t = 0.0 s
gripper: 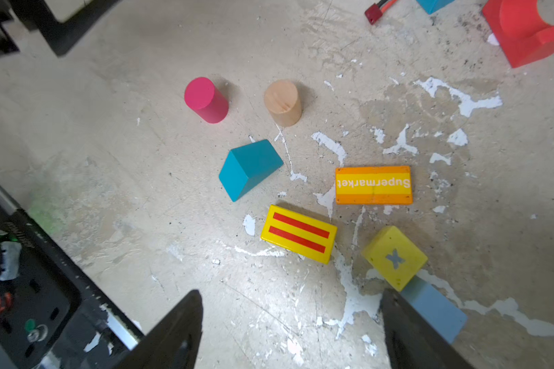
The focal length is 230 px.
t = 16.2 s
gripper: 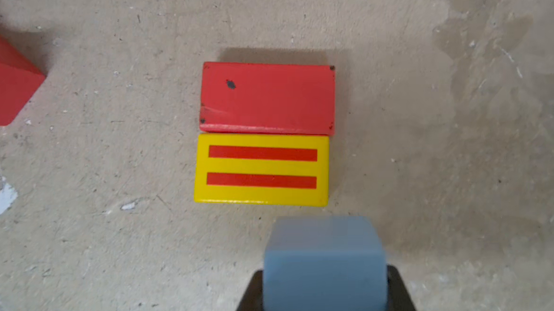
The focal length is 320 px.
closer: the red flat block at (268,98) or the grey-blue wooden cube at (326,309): The grey-blue wooden cube.
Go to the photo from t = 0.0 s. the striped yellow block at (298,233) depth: 18.8 centimetres.
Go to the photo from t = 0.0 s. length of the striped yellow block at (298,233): 5.8 centimetres.
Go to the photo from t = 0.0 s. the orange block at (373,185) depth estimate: 18.4 centimetres.
